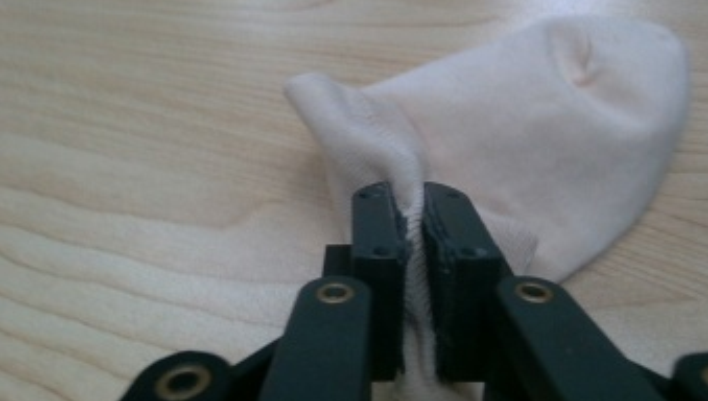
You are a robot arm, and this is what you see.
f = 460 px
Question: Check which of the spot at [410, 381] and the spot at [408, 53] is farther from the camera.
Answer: the spot at [408, 53]

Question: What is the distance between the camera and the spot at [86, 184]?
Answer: 14.4 centimeters

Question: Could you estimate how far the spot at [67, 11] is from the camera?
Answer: 19.8 centimeters

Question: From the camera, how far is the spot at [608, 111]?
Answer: 10.9 centimeters

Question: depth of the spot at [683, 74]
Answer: 12.8 centimeters

